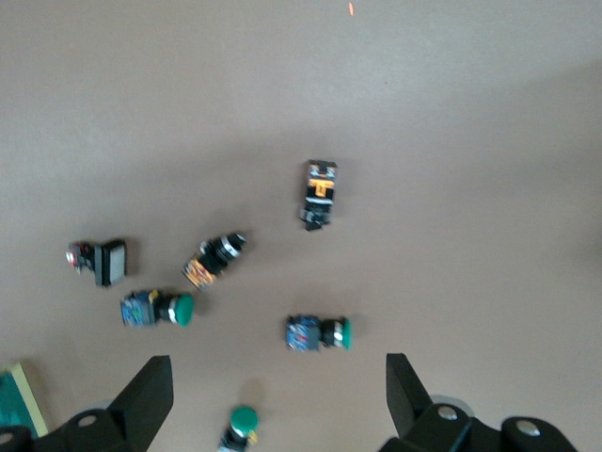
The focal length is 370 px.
Can you tell how far the spot at column 190, row 315 is from the camera, in millimeters?
=> Roughly 443 mm.
I need the actual distance from the spot at column 178, row 168 to the spot at column 112, row 128, not the on-screen one. I need it in millimeters.
=> Roughly 82 mm.
From the viewpoint of this shot, is the spot at column 178, row 168 under 200 mm away?
=> No.
Give me the range from the camera to the spot at column 270, row 127. I need it in millimeters.
=> Roughly 396 mm.
